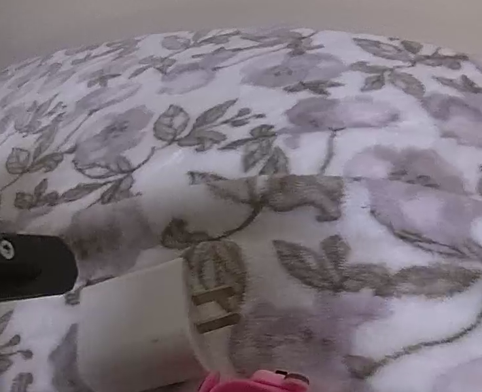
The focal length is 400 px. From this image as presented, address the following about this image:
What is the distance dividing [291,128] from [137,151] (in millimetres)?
96

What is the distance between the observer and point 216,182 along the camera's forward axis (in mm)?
198

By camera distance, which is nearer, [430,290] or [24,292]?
[24,292]

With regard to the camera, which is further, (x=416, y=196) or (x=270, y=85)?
(x=270, y=85)

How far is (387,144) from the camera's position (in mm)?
205

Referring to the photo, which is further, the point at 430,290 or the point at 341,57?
the point at 341,57

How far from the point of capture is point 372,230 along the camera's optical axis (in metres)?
0.160

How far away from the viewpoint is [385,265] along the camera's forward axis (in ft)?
0.482

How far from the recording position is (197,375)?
126mm

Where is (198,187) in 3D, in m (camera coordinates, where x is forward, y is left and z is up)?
(0.197, 0.021, 0.005)

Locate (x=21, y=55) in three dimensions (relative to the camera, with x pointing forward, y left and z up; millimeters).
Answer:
(637, 401, 285)

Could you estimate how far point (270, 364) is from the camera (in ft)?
0.422

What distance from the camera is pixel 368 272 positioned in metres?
0.147

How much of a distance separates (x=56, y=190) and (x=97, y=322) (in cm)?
14.7

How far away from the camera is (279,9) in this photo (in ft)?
1.237

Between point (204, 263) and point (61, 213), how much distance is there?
11.1 centimetres

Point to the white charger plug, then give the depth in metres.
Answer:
(142, 336), 0.120 metres

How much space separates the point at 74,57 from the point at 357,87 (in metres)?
0.396
